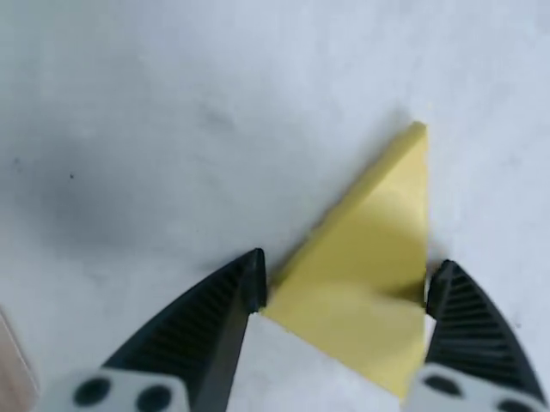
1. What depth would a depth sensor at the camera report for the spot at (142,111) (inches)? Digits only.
4.5
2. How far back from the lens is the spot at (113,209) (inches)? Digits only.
5.0
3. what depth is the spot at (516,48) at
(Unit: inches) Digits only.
4.1
